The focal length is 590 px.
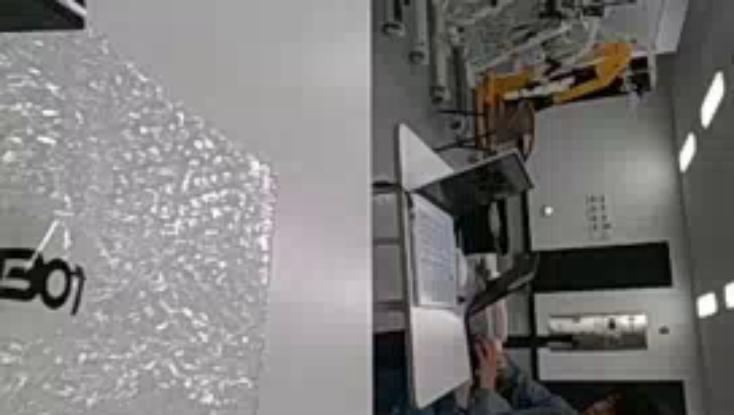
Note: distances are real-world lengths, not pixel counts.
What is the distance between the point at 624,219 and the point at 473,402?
644.1 centimetres

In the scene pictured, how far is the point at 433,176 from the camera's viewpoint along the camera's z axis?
4.597 ft

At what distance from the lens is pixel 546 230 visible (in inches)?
302.13

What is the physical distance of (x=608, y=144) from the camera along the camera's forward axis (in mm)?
7472

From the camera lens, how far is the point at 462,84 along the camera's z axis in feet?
18.24

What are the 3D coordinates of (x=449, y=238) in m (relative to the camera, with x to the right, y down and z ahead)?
(0.208, 0.080, 1.489)

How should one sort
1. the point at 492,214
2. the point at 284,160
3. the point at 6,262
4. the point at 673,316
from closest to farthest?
the point at 6,262 < the point at 284,160 < the point at 492,214 < the point at 673,316

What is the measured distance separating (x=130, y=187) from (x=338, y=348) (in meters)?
0.32

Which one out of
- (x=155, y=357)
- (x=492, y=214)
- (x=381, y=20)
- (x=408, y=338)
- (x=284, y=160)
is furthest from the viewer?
(x=381, y=20)

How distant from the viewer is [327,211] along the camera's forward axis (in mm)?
575

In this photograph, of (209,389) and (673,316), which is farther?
(673,316)

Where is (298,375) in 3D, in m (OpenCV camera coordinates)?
(-0.058, 0.141, 0.483)

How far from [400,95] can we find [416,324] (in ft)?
8.81

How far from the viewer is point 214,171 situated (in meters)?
0.36

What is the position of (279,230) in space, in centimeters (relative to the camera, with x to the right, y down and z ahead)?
(-7.2, 1.9, 47.8)

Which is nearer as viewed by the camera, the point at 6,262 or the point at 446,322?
the point at 6,262

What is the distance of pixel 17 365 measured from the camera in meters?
0.23

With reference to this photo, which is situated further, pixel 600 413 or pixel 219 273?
pixel 600 413

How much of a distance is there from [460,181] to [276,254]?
83.0 cm

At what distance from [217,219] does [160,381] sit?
103mm

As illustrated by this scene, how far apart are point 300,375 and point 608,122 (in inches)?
305.41

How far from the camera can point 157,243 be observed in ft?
1.01

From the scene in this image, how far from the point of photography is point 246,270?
384 mm
